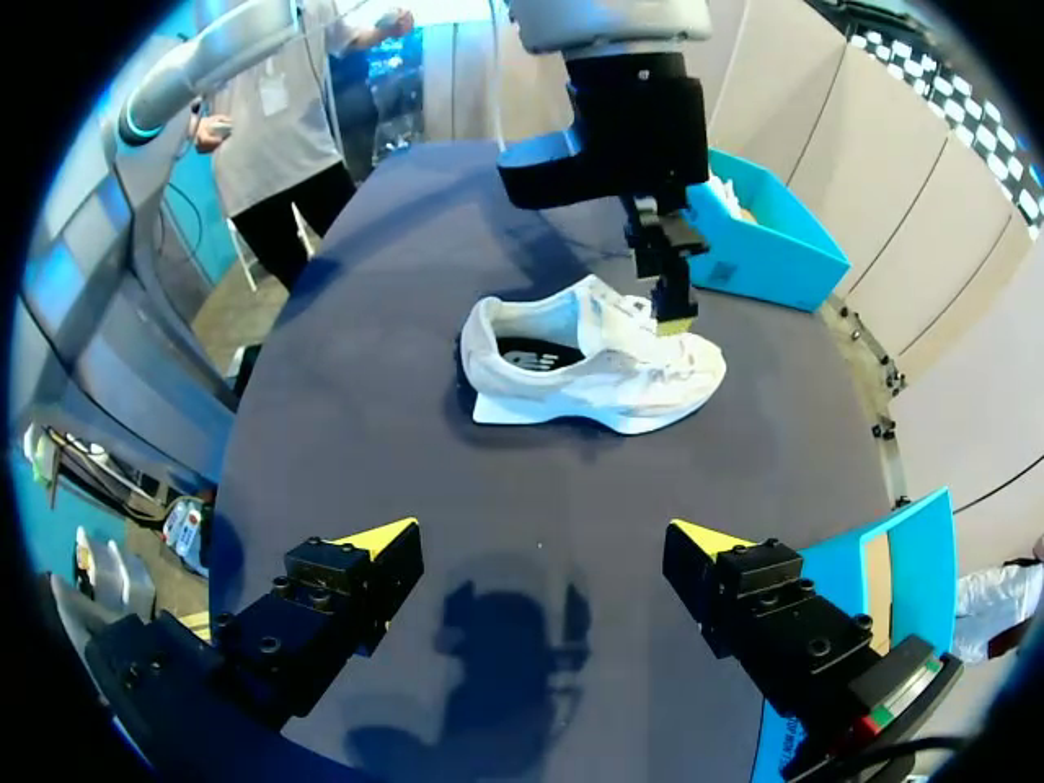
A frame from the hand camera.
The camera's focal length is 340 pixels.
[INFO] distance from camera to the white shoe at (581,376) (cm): 28.3
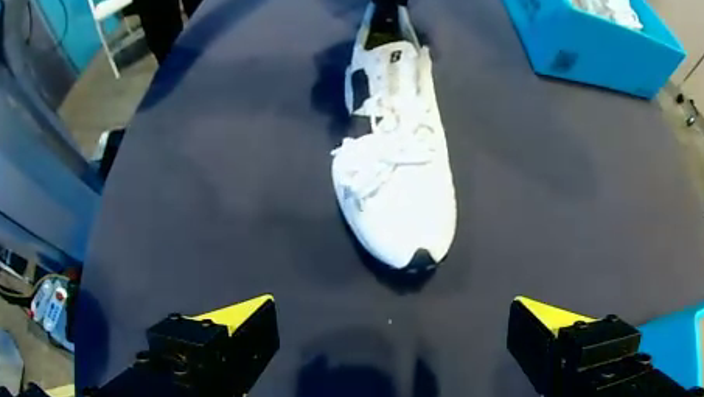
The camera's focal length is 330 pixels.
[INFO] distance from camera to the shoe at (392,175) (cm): 28.3
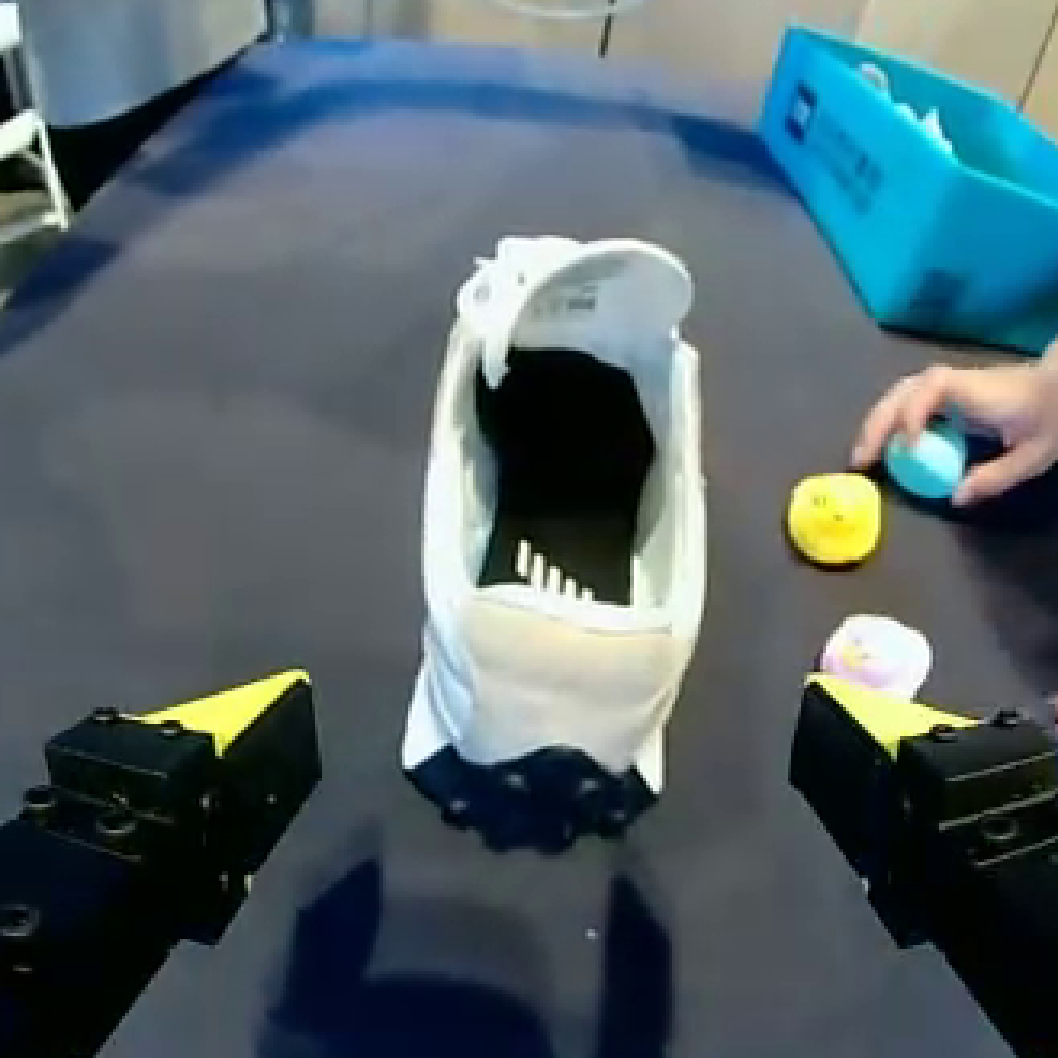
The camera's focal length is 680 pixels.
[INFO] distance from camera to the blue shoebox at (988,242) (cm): 40.1
